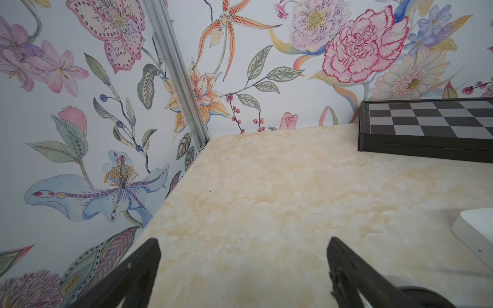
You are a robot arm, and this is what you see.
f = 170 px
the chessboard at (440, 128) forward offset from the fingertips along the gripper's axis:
20.3cm.
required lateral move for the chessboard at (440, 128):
Right.
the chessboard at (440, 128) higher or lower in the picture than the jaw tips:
Higher.
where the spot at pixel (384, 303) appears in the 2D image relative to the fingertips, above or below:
Below.
